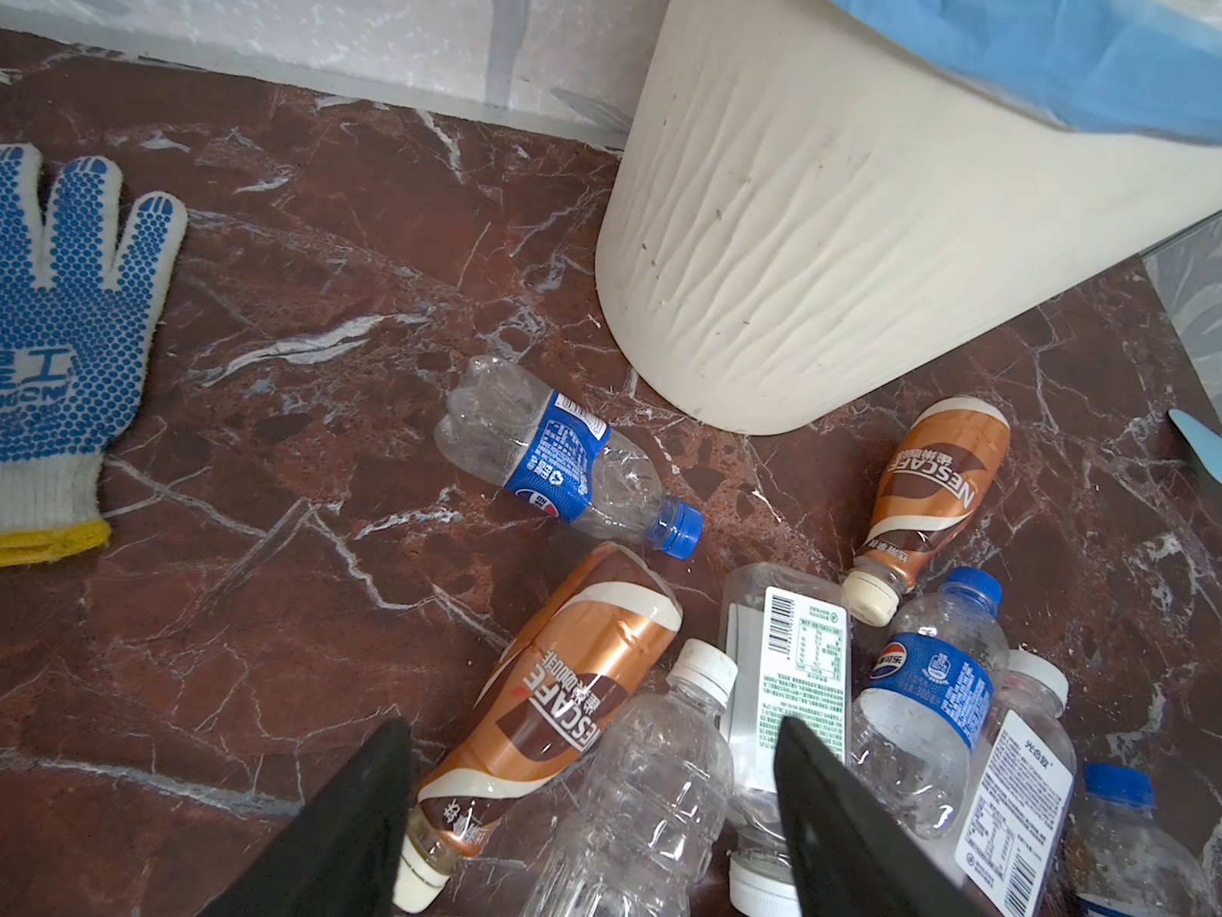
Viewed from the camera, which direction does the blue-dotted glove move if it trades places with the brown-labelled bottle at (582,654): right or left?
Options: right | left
right
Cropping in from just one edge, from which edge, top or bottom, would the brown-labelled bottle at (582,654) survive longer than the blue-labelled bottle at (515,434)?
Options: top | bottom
top
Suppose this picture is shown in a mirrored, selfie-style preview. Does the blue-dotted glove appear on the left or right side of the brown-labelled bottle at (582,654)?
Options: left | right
right
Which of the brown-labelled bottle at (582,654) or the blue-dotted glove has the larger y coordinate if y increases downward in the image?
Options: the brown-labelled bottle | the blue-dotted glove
the brown-labelled bottle
